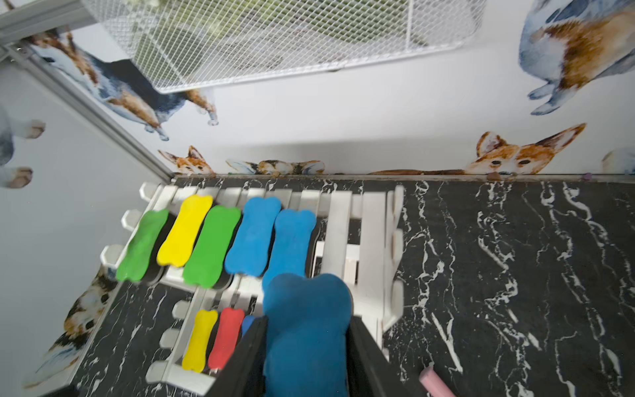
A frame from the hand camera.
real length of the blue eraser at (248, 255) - 0.067 m
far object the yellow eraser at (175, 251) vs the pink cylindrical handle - the yellow eraser
